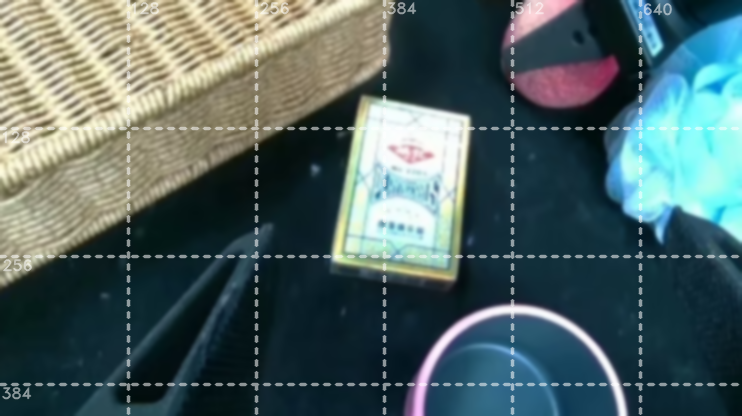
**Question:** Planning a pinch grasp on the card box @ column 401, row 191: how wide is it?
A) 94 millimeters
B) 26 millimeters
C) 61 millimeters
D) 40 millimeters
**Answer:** C

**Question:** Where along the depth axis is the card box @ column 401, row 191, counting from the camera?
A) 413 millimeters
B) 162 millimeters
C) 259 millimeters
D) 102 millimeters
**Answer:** C

